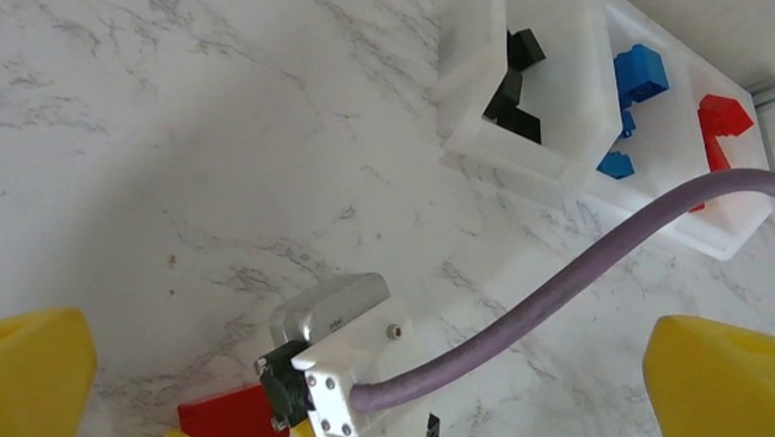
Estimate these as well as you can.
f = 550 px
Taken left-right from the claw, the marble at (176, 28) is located 12.0 cm to the left.
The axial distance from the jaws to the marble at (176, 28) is 26.8 cm.
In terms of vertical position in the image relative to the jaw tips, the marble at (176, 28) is further up.
